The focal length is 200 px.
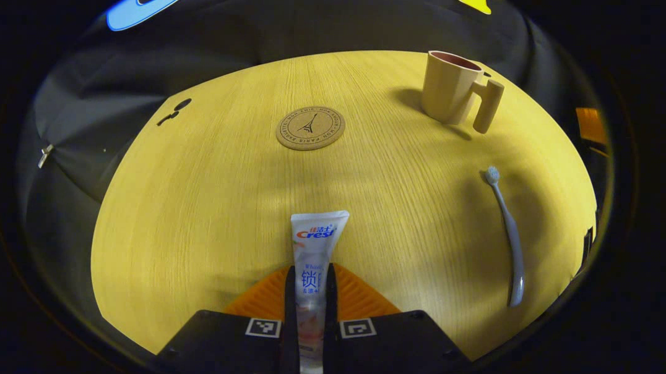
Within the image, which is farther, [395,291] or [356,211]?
[356,211]

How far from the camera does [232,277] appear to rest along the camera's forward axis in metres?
0.151

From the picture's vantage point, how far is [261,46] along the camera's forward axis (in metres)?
0.360

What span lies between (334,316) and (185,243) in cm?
18.8

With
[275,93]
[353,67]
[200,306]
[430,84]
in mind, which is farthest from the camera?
[353,67]

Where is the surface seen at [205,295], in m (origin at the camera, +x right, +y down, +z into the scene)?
(-0.123, 0.125, 0.138)

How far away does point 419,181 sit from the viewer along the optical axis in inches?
7.73

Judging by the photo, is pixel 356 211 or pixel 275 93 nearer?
pixel 356 211

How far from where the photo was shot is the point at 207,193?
203mm

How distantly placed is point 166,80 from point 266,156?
51.2 cm

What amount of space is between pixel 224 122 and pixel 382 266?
323mm

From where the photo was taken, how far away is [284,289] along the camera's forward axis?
4.07 inches

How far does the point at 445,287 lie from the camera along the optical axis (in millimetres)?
135

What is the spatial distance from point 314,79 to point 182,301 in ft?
1.474

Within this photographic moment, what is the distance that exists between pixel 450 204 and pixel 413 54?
0.524 m

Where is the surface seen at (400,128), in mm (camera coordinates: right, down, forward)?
(91, -87, 242)

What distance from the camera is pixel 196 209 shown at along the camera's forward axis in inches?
7.58

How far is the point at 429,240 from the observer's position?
16.2 cm

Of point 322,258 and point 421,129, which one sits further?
point 421,129

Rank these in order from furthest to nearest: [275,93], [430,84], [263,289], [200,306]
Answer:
[275,93] → [430,84] → [200,306] → [263,289]

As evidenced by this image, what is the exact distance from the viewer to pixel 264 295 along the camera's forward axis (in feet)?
0.310

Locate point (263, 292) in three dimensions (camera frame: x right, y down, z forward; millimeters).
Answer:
(-40, 72, 98)

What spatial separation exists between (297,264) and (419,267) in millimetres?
104
